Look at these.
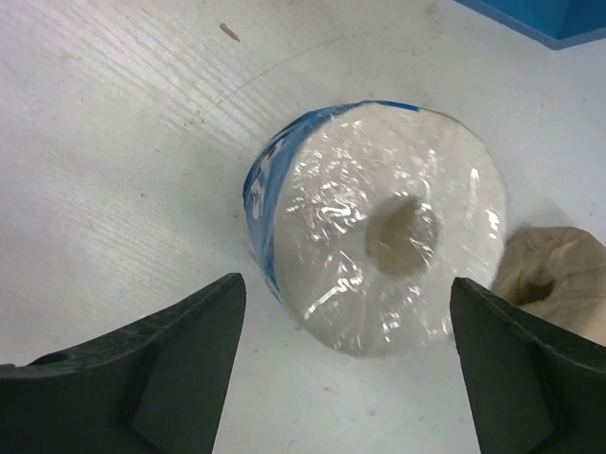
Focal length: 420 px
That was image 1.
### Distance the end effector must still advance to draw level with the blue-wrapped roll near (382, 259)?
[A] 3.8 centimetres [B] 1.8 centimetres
[B]

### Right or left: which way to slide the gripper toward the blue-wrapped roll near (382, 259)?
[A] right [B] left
[A]

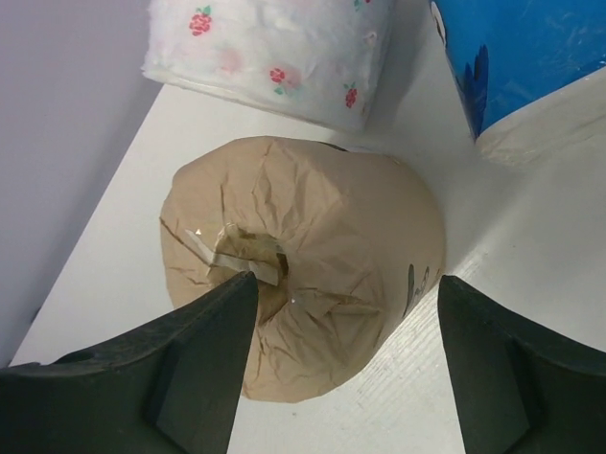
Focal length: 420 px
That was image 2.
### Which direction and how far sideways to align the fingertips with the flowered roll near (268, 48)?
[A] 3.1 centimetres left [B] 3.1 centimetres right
[A]

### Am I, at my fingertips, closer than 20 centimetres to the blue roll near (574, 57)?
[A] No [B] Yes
[B]

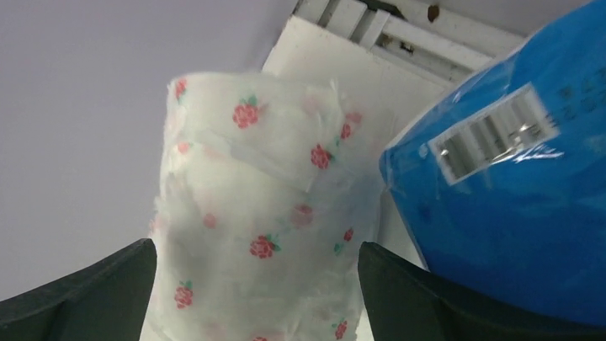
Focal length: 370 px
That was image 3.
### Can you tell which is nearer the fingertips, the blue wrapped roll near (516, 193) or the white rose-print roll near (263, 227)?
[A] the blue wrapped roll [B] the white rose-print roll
[B]

